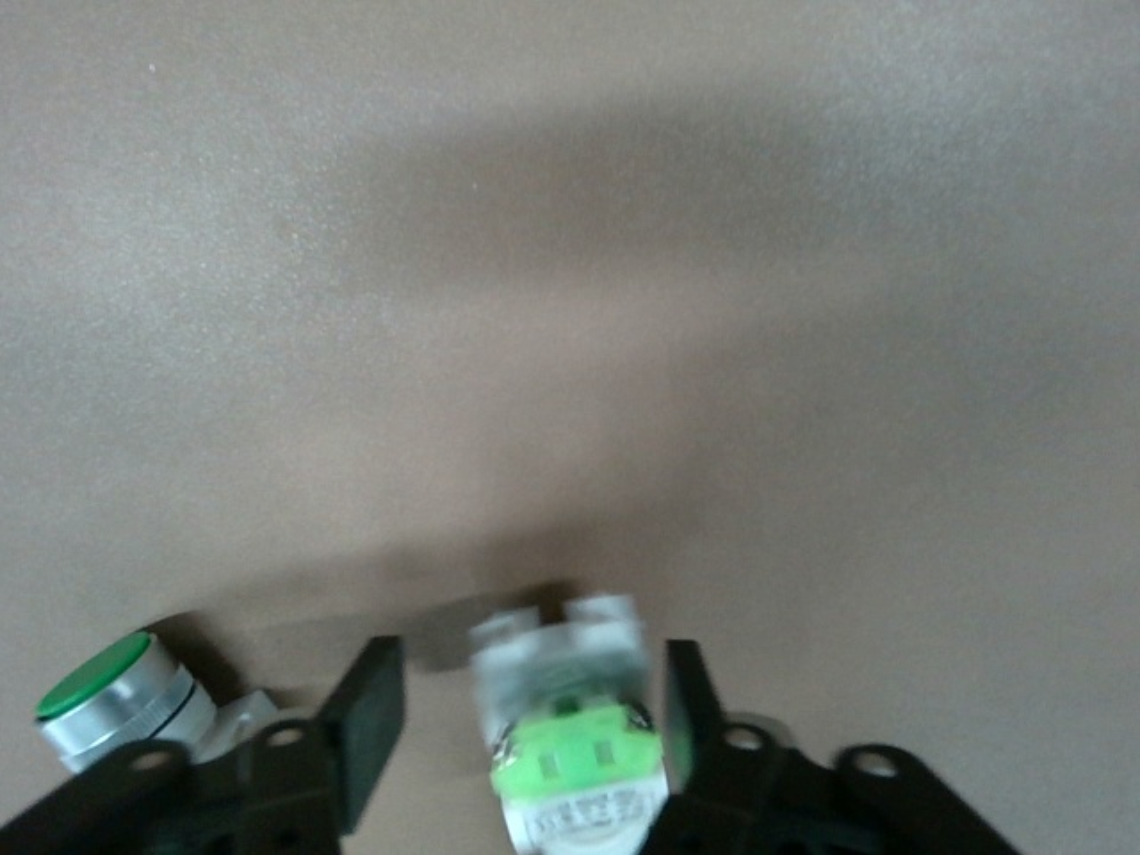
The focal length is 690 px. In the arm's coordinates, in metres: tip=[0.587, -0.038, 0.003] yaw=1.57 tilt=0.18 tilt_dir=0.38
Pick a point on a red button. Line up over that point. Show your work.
Red button: at (567, 738)
Going straight down, the gripper lands at: (532, 696)
Offset right in the image ≈ 0.008 m
Offset up in the image ≈ 0.001 m
Image right, in the arm's axes = (cos(yaw), sin(yaw)) = (cos(1.57), sin(1.57)) = (0.001, 1.000)
Image up, in the arm's axes = (-sin(yaw), cos(yaw)) = (-1.000, 0.001)
Move = offset right × image right + offset up × image up = 0.008 × (0.001, 1.000) + 0.001 × (-1.000, 0.001) = (-0.001, 0.008) m
Target = tip + move = (0.587, -0.038) + (-0.001, 0.008) = (0.586, -0.030) m
Length of the move = √((-0.001)² + 0.008²) = 0.008 m
Lined up before the move (within 0.02 m)? 0.008 < 0.02, so yes
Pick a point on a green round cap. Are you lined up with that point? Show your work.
Green round cap: at (93, 674)
Going straight down, the gripper lands at: (532, 696)
Offset right in the image ≈ -0.095 m
Offset up in the image ≈ 0.016 m
Image right, in the arm's axes = (cos(yaw), sin(yaw)) = (cos(1.57), sin(1.57)) = (0.001, 1.000)
Image up, in the arm's axes = (-sin(yaw), cos(yaw)) = (-1.000, 0.001)
Move = offset right × image right + offset up × image up = -0.095 × (0.001, 1.000) + 0.016 × (-1.000, 0.001) = (-0.016, -0.095) m
Target = tip + move = (0.587, -0.038) + (-0.016, -0.095) = (0.571, -0.133) m
Length of the move = √((-0.016)² + (-0.095)²) = 0.096 m
Lined up (within 0.02 m)? 0.096 ≥ 0.02, so no
